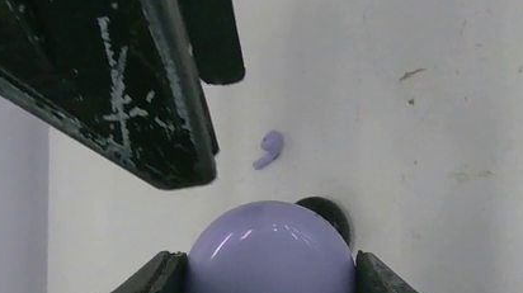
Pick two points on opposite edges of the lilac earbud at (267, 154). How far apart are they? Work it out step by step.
Physical size ≈ 2.9 cm
Opposite edges: (261, 167), (278, 132)
Size in pixels = √((278 - 261)² + (167 - 132)²) = 39 px
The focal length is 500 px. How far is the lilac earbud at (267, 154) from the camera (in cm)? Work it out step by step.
Distance = focal length · physical size / size in pixels = 500 · 2.9 / 39 = 37.2 cm
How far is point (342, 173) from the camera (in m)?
0.322
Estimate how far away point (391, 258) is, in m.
0.299
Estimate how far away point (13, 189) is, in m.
0.587
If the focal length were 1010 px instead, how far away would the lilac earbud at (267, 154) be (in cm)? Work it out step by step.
Distance = focal length · physical size / size in pixels = 1010 · 2.9 / 39 = 75.1 cm
